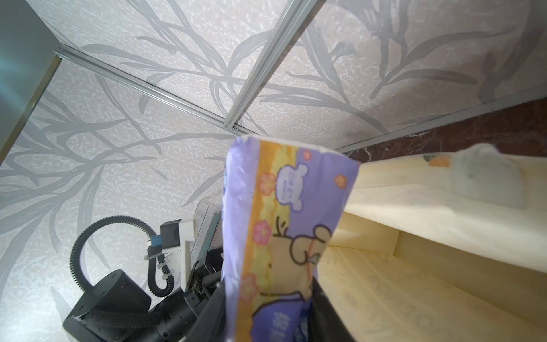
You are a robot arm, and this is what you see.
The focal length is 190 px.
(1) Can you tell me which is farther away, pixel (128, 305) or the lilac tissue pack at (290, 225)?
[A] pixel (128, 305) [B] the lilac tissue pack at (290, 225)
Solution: A
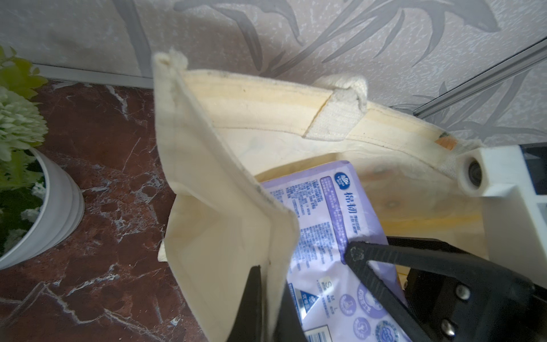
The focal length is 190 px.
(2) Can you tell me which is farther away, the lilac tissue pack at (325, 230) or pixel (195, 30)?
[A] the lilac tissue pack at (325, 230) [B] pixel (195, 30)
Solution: B
